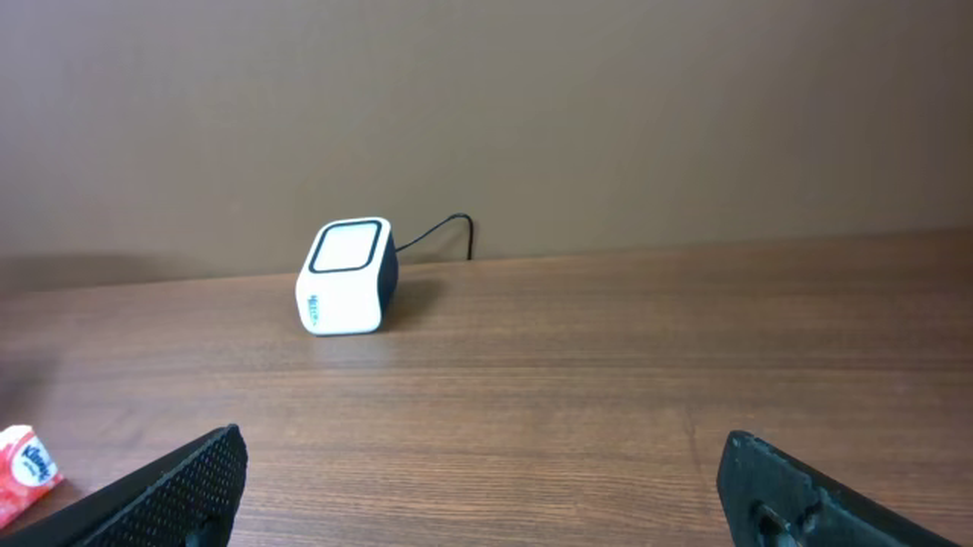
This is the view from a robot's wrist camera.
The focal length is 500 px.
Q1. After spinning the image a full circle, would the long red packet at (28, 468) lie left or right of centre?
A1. Left.

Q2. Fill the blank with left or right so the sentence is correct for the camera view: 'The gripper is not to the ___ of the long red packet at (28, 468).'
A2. Left.

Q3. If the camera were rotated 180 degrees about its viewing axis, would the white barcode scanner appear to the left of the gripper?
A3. No.

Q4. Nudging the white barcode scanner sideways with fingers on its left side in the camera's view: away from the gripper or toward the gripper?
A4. Toward the gripper.

